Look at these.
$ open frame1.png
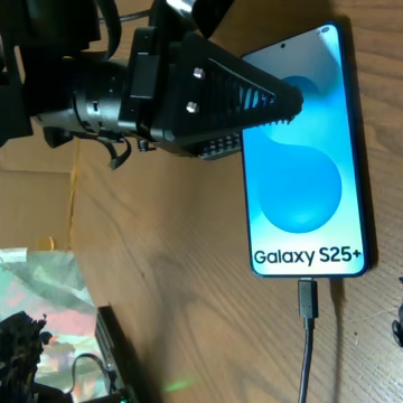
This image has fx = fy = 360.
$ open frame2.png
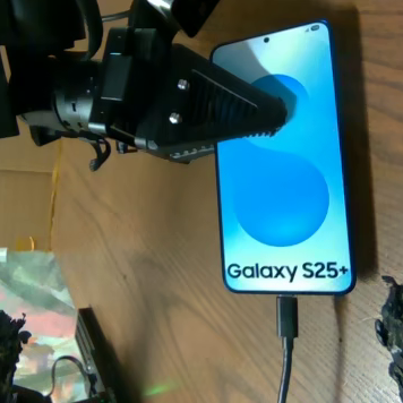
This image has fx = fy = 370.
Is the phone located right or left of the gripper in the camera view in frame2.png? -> Right.
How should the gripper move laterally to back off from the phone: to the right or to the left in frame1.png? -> Left.
